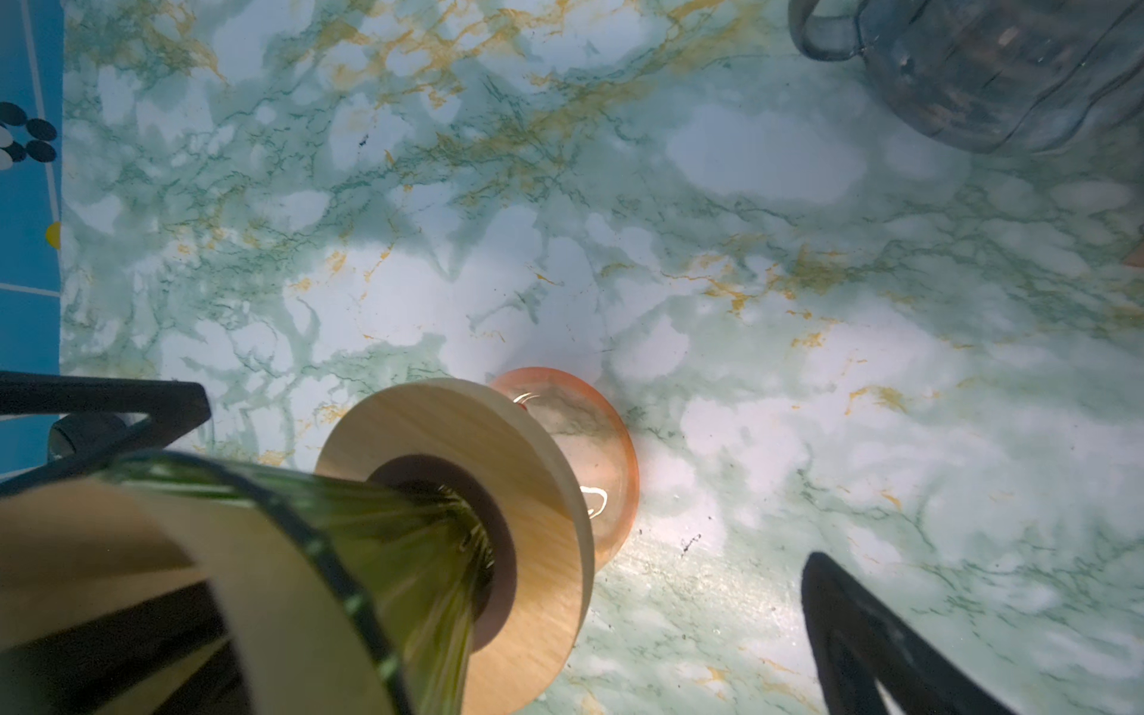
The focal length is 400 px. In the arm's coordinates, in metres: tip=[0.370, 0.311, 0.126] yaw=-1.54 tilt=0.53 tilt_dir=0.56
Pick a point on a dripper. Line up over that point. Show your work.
Dripper: at (384, 526)
Going straight down, the gripper lands at: (663, 449)
Error right in the image ≈ -0.038 m
Error up in the image ≈ 0.017 m (measured in the arm's xy plane; from this camera angle, the point appears below the landing spot)
Image right, in the arm's axes = (cos(yaw), sin(yaw)) = (cos(-1.54), sin(-1.54)) = (0.031, -1.000)
Image up, in the arm's axes = (-sin(yaw), cos(yaw)) = (1.000, 0.031)
Move = error right · image right + error up · image up = -0.038 · (0.031, -1.000) + 0.017 · (1.000, 0.031) = (0.016, 0.039) m
Target = tip + move = (0.370, 0.311) + (0.016, 0.039) = (0.386, 0.350) m
Distance to move = √(0.016² + 0.039²) = 0.042 m
Lined up already (within 0.02 m)? 0.042 ≥ 0.02, so no
